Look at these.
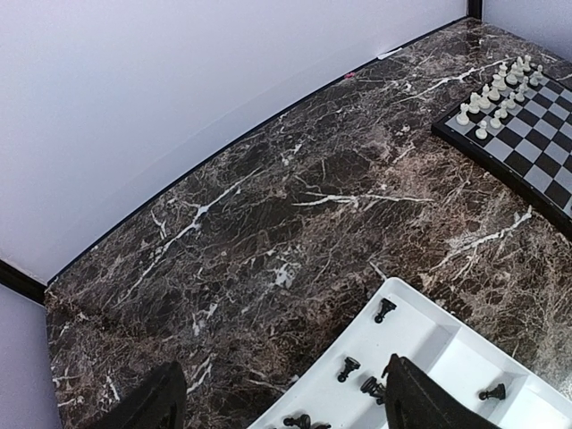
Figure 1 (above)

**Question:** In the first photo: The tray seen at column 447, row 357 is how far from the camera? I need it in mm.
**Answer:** Around 230 millimeters

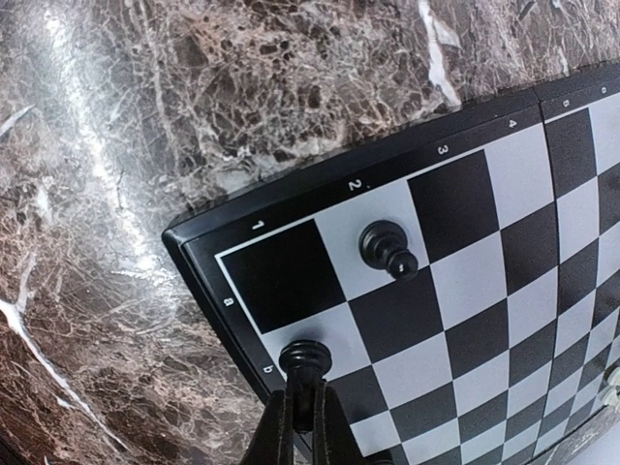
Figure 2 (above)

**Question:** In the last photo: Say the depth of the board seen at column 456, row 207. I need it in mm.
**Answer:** Around 104 millimeters

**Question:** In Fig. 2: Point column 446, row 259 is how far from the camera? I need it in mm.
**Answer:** Around 109 millimeters

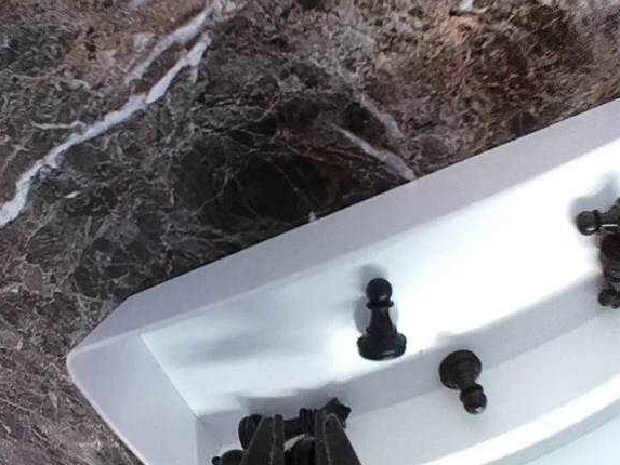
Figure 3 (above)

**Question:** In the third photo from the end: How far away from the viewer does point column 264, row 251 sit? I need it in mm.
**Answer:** Around 357 millimeters

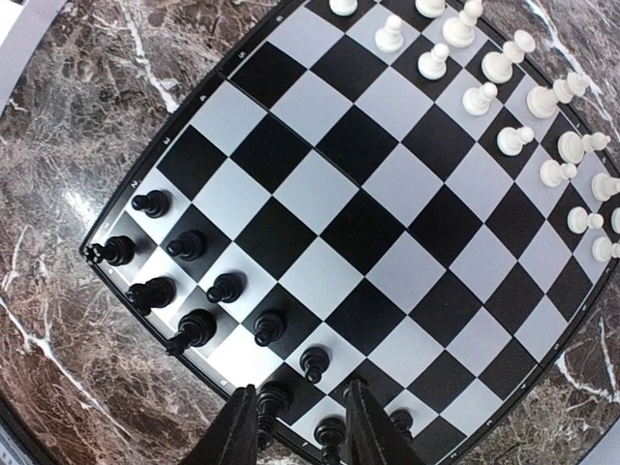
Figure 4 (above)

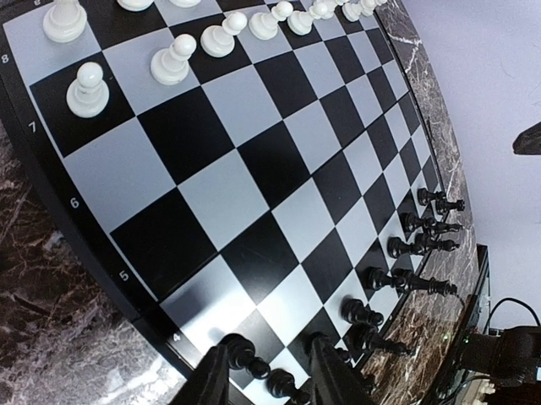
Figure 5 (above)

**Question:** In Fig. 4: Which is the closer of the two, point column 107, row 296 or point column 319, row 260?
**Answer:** Point column 319, row 260

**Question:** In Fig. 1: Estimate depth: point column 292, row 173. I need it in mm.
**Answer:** Around 411 millimeters

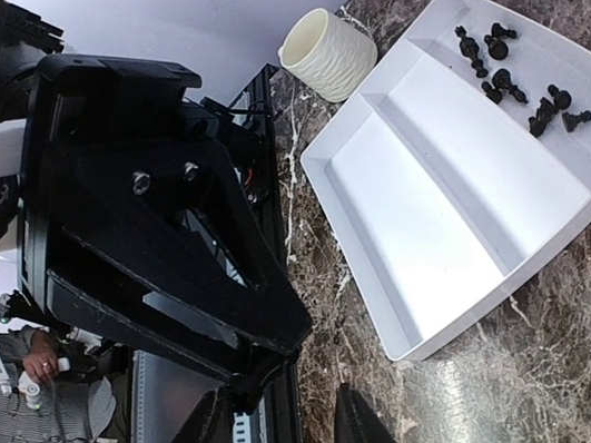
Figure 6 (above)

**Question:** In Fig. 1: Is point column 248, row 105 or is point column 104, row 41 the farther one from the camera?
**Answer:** Point column 248, row 105

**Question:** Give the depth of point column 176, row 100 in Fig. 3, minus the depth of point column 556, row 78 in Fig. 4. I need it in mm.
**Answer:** -67 millimeters

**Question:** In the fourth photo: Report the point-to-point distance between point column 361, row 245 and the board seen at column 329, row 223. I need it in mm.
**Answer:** Around 20 millimeters

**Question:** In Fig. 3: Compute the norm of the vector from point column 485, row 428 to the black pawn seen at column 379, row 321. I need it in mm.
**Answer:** Around 80 millimeters

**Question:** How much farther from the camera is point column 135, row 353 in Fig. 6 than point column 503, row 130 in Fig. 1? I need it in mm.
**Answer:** 455 millimeters

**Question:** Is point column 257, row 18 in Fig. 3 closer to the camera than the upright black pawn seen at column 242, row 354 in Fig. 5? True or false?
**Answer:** True

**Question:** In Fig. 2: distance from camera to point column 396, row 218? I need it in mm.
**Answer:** Around 103 millimeters

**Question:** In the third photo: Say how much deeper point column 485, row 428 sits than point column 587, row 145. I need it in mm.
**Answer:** Around 52 millimeters

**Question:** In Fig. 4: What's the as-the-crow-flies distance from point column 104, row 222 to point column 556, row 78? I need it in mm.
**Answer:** Around 315 millimeters

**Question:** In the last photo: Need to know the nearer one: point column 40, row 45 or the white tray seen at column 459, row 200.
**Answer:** Point column 40, row 45

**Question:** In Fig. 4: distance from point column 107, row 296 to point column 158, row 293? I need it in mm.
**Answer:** Around 65 millimeters

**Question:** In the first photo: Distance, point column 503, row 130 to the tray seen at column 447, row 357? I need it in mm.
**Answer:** Around 299 millimeters

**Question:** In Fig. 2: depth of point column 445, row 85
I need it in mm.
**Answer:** Around 107 millimeters

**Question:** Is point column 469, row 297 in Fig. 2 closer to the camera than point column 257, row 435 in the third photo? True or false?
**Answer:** False

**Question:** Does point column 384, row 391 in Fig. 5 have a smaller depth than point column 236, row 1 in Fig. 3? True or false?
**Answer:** False

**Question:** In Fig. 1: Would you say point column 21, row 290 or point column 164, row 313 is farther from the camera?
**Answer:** Point column 21, row 290

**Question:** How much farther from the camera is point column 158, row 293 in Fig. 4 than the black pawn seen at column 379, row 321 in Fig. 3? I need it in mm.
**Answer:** 54 millimeters

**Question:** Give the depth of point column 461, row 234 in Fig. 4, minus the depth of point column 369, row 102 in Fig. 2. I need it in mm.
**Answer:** 56 millimeters

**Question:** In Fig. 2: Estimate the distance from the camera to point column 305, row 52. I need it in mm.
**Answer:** Around 99 millimeters

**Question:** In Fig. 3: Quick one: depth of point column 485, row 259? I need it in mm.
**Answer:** Around 108 millimeters

